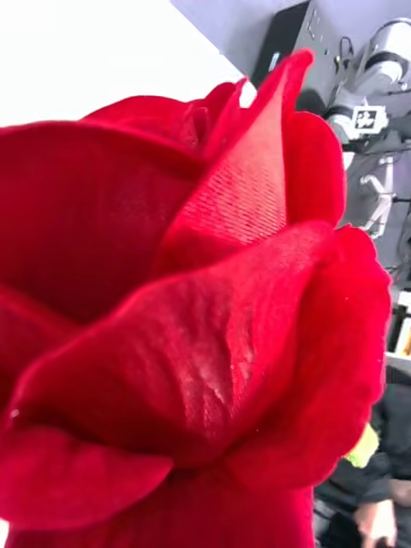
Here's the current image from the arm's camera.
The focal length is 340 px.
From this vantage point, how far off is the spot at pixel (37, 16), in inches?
roughly 9.3 inches
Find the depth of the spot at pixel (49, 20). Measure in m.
roughly 0.242 meters
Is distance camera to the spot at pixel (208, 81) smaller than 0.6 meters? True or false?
true
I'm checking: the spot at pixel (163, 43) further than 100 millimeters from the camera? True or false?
true
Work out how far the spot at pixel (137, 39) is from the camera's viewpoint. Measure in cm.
roughly 29.3 centimeters
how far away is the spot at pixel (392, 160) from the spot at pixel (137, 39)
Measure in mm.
roughly 3085 millimeters
